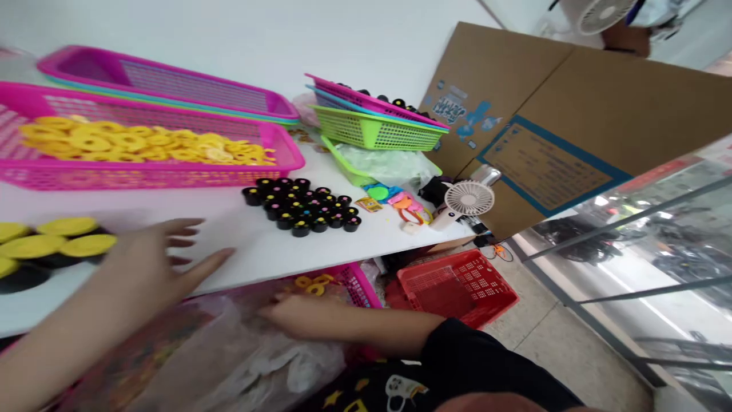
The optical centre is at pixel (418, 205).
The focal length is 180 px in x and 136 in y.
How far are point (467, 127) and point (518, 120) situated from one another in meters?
0.180

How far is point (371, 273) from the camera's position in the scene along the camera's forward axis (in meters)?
0.890

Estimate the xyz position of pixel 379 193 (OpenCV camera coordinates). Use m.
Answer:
(-0.109, -0.046, 0.508)

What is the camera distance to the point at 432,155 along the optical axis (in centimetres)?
81.7

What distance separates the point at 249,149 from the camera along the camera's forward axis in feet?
1.440

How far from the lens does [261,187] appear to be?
1.192ft

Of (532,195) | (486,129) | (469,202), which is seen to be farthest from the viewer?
(486,129)

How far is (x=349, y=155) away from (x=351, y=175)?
7.1 centimetres

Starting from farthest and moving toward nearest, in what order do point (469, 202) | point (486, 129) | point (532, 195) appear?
1. point (486, 129)
2. point (532, 195)
3. point (469, 202)

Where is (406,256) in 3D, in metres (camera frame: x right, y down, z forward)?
(-0.077, 0.404, 1.105)

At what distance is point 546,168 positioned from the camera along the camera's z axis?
1.483 ft

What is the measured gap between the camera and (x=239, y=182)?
358mm

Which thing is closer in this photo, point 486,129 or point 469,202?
point 469,202

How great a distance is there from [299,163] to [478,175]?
39.9cm

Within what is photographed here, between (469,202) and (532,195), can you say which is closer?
(469,202)

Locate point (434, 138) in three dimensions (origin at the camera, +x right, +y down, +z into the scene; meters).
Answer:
(0.047, -0.276, 0.561)

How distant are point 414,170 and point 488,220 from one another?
0.357 m

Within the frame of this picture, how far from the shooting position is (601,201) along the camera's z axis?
6.223 m

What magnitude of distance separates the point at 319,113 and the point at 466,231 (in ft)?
1.900

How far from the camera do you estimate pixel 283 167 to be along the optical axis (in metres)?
0.393

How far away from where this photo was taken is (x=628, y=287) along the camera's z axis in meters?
3.034

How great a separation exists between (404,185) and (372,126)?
0.732ft
